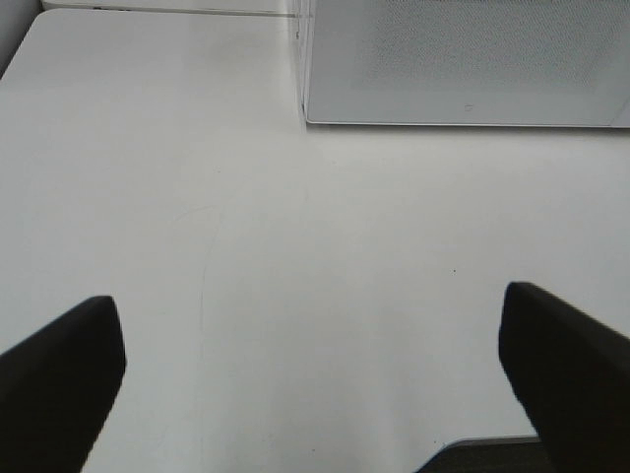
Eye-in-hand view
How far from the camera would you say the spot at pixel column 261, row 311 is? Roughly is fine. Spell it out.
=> thirty-nine centimetres
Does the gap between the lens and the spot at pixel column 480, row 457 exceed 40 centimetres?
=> no
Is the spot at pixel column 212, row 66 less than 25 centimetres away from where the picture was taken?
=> no
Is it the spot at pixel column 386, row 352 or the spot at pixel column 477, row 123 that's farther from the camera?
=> the spot at pixel column 477, row 123
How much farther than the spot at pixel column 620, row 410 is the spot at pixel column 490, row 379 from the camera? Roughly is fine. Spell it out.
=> twenty-nine centimetres
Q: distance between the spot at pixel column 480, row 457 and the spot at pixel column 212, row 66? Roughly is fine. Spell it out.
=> fifty-one centimetres
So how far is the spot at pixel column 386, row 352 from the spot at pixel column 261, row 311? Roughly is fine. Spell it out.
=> ten centimetres
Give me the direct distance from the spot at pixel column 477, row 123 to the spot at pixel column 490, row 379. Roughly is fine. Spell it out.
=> twenty-nine centimetres
